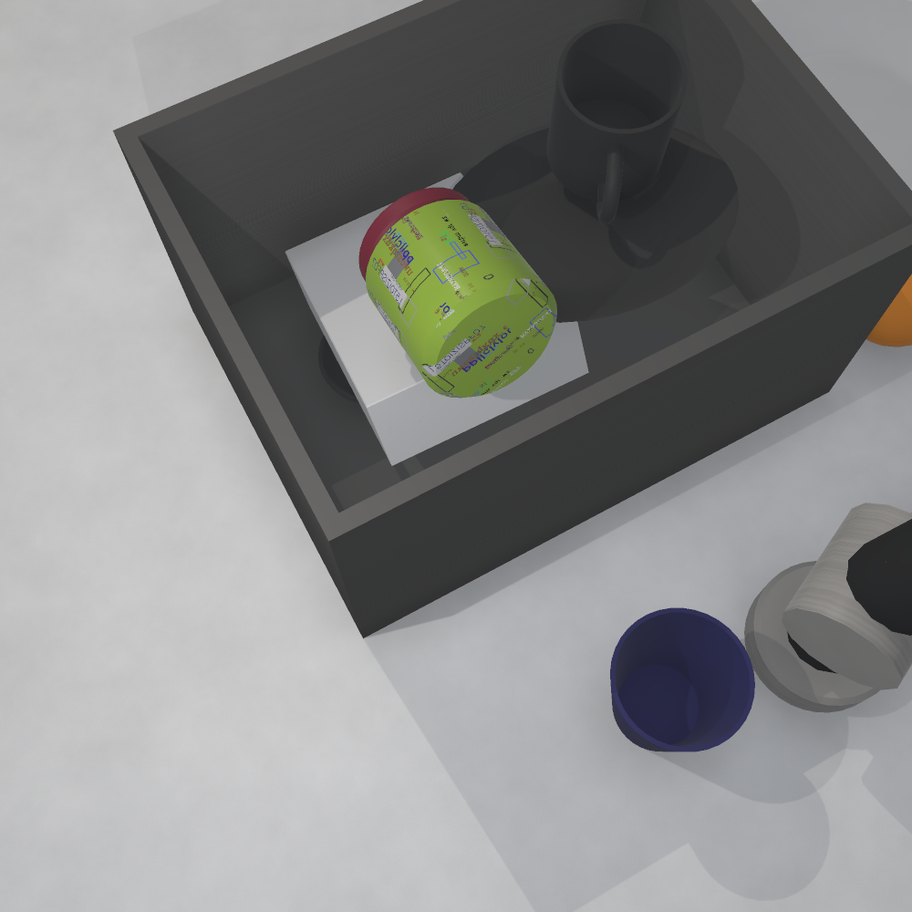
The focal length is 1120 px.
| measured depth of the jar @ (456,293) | 60.7 cm. |
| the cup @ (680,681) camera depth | 76.8 cm. |
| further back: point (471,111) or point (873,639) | Point (471,111). |
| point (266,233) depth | 82.8 cm. |
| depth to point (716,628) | 69.4 cm. |
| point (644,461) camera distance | 75.8 cm. |
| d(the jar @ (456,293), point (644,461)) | 21.8 cm. |
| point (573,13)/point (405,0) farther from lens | Point (405,0). |
